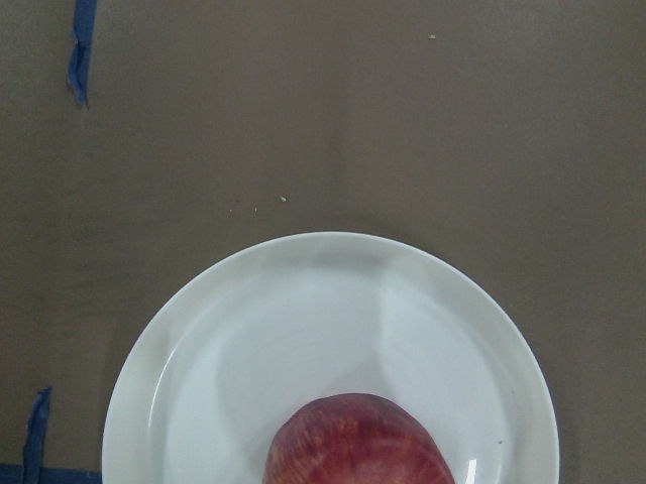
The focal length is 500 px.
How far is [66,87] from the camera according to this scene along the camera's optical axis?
0.726ft

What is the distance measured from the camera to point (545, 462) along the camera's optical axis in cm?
20.8

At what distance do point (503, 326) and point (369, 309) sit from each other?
57mm

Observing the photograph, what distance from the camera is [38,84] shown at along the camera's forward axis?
221mm

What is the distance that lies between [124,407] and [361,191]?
13.5 cm

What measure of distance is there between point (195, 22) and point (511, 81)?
147 millimetres

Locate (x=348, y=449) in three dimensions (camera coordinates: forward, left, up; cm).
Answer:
(15.8, 0.6, -6.7)

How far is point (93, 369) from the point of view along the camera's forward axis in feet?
0.712

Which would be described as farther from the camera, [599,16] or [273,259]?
[599,16]

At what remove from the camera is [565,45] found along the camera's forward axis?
228 mm

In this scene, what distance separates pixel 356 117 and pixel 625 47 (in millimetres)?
130

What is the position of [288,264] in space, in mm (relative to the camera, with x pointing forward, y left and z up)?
(211, 33, -10)

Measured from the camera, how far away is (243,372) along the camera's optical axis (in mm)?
214

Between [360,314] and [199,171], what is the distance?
0.096 m

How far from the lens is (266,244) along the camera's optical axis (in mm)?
203

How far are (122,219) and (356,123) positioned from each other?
113 mm

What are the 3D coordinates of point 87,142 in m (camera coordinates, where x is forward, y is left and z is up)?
(0.221, 0.126, 0.045)

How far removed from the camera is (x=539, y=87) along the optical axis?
0.227m

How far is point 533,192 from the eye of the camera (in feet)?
0.738
